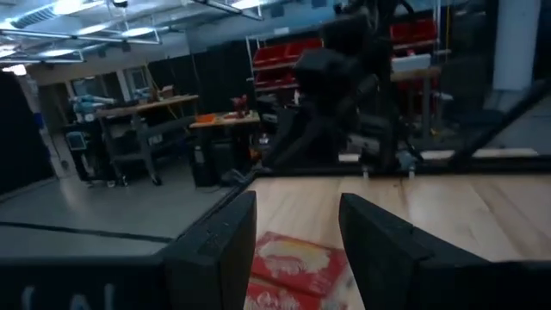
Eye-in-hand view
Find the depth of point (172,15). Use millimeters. 5116 millimeters
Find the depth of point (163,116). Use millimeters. 4119 millimeters
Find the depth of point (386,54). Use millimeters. 395 millimeters
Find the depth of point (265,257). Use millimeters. 438 millimeters
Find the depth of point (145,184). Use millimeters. 3722 millimeters
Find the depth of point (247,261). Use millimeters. 87 millimeters
